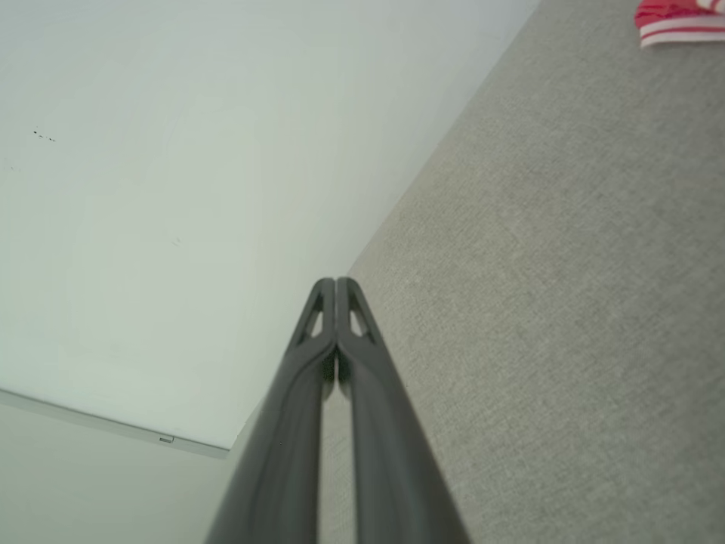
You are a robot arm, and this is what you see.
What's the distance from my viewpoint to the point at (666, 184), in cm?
16.9

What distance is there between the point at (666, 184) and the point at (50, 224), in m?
0.837

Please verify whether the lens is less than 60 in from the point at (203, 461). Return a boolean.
true

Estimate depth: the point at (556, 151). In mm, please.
234

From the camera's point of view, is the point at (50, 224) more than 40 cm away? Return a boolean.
true

